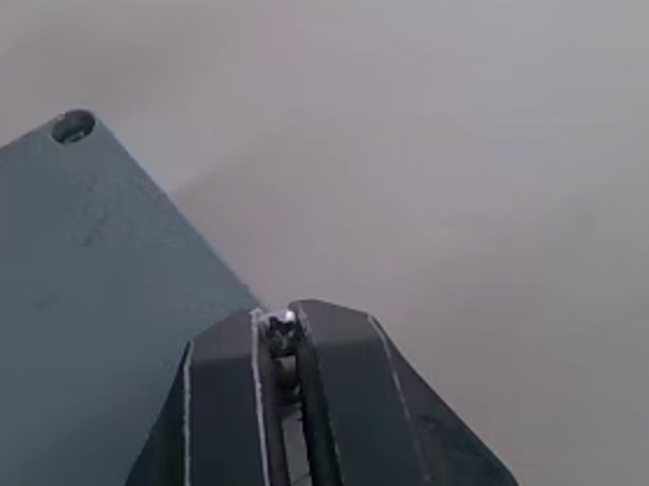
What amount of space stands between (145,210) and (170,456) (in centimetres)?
5.2

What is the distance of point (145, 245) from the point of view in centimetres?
12.3

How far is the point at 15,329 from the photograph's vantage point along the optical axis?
114 mm

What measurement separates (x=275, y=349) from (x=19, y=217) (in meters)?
0.046

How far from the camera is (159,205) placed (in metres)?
0.128

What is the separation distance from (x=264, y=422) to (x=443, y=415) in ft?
0.055

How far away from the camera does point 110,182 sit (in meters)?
0.131

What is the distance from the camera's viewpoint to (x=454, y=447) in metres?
0.074

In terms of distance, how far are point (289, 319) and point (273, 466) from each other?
0.120 ft

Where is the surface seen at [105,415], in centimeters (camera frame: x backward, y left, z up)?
(-10.4, 2.6, -2.0)

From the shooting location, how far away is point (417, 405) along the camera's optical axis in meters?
0.079

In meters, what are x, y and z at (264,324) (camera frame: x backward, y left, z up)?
(-0.110, 0.008, -0.010)

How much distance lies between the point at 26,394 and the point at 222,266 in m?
0.030

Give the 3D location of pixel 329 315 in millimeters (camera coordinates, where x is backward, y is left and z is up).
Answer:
(-108, 0, -9)

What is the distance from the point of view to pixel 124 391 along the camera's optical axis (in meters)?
0.106

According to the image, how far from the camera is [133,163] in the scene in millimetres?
133

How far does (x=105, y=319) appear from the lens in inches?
4.50
